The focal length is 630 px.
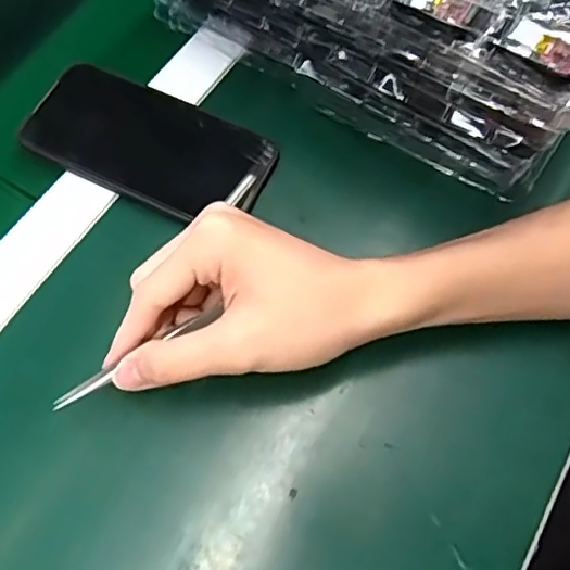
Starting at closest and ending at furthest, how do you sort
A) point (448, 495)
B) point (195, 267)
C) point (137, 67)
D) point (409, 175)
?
1. point (195, 267)
2. point (448, 495)
3. point (409, 175)
4. point (137, 67)

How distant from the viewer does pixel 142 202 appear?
1.288 ft

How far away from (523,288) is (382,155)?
0.147 m

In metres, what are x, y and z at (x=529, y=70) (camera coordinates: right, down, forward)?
(0.116, -0.103, 0.299)

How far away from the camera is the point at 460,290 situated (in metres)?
0.321

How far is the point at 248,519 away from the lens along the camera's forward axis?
13.01 inches

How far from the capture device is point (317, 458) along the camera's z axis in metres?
0.339

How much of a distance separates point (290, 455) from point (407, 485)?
0.202 feet

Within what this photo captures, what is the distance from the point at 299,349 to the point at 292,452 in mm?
65

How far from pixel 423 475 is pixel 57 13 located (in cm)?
108.9

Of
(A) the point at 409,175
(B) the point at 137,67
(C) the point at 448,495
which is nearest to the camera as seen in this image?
(C) the point at 448,495

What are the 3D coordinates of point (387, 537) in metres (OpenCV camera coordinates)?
(0.050, 0.125, 0.332)

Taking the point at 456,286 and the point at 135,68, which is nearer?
the point at 456,286

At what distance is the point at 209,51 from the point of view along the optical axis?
44.6 cm

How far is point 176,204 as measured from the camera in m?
0.383

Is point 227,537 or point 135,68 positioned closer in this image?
point 227,537

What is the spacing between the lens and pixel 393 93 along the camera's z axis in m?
0.359

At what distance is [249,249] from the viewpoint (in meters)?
0.302

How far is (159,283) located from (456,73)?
0.189 meters

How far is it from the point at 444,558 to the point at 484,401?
8.0 centimetres

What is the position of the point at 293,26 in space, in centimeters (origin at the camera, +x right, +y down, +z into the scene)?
(0.5, -15.4, 36.3)

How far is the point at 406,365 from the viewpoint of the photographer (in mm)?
354

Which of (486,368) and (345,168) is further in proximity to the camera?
(345,168)
